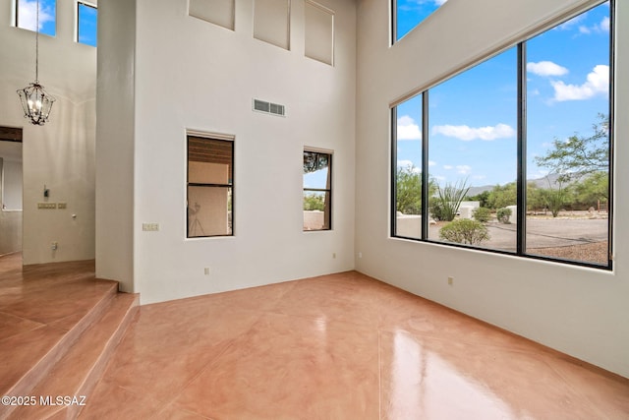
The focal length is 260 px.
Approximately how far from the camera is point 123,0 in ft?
12.0

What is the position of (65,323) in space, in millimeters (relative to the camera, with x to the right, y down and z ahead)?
(-2285, 1037, 2377)

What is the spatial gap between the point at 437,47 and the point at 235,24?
3272 millimetres

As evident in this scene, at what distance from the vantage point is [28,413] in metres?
1.55

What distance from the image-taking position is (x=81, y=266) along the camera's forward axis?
15.0 feet

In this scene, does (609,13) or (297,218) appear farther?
(297,218)

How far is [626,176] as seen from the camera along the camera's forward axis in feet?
6.87

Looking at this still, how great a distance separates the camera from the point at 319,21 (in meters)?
5.30

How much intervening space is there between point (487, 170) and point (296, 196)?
3.05m

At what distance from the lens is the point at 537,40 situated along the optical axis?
277 centimetres

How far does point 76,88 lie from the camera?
508cm

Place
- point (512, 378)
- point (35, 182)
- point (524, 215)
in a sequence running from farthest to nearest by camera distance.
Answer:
point (35, 182) > point (524, 215) > point (512, 378)

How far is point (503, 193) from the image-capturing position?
3104mm

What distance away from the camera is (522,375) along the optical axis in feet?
7.11

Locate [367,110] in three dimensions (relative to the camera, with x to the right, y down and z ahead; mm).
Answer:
(1076, -2032, 5305)

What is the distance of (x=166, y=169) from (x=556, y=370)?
497cm

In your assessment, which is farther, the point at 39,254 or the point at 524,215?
the point at 39,254

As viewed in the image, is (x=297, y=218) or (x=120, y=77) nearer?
(x=120, y=77)

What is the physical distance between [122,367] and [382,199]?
4.25 meters

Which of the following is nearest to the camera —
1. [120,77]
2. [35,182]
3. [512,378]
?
[512,378]

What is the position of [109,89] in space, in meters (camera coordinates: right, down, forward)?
(-2.93, -1.73, 3.71)

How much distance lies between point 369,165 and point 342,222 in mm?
1304

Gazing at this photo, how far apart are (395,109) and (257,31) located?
9.37 ft
